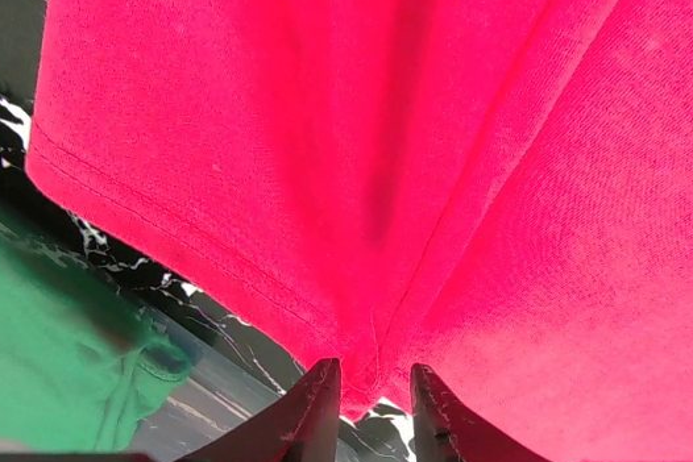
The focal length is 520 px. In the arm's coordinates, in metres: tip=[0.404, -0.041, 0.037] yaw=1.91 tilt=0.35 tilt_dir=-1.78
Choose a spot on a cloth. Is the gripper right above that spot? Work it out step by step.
Cloth: at (525, 190)
Going straight down, the gripper lands at: (392, 332)
Error right in the picture ≈ 0.031 m
Error up in the picture ≈ 0.049 m
Picture right, in the arm's axes = (cos(yaw), sin(yaw)) = (cos(1.91), sin(1.91)) = (-0.333, 0.943)
Picture up, in the arm's axes = (-sin(yaw), cos(yaw)) = (-0.943, -0.333)
Move = error right × picture right + error up × picture up = 0.031 × (-0.333, 0.943) + 0.049 × (-0.943, -0.333) = (-0.057, 0.013) m
Target = tip + move = (0.404, -0.041) + (-0.057, 0.013) = (0.347, -0.028) m
Length of the move = √((-0.057)² + 0.013²) = 0.058 m
Lined up (within 0.02 m)? 0.058 ≥ 0.02, so no
